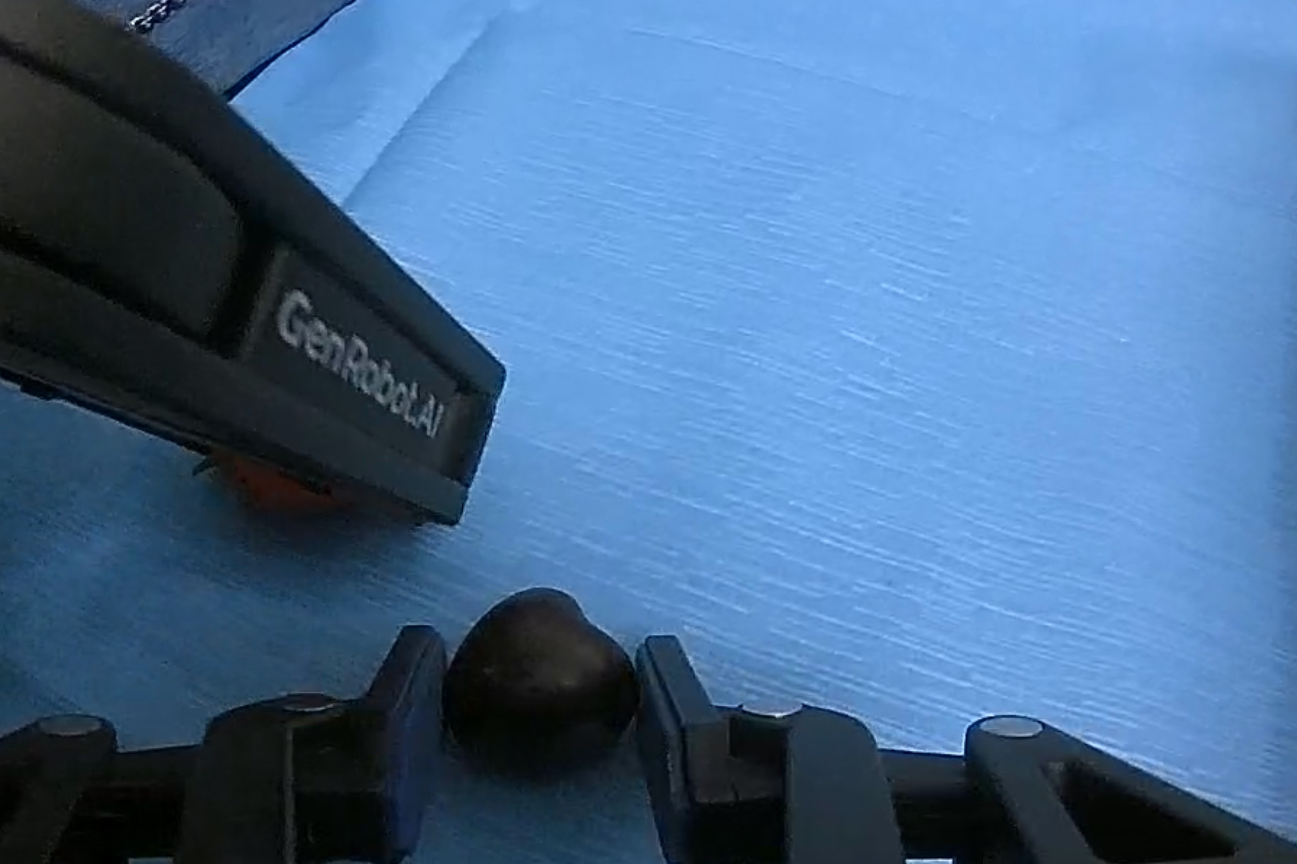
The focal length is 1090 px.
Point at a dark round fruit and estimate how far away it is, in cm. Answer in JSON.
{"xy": [540, 695], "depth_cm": 13.5}
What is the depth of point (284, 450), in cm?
8.7
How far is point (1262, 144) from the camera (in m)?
0.242
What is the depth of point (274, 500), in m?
0.198
